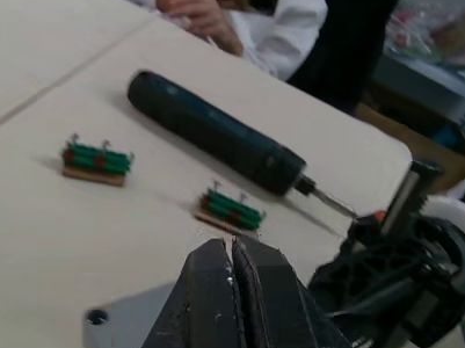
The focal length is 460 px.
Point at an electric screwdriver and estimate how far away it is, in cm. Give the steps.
Pixel: (246, 150)
Edge pixels: (232, 168), (254, 130)
Size in the image = sqrt((254 - 232)**2 + (168 - 130)**2) = 44 px
True size ~ 3.6 cm
Distance from the camera = focal length * true size / size in the image = 460 * 3.6 / 44 = 37.6 cm
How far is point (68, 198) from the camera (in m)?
0.287
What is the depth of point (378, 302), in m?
0.182
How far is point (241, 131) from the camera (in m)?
0.375
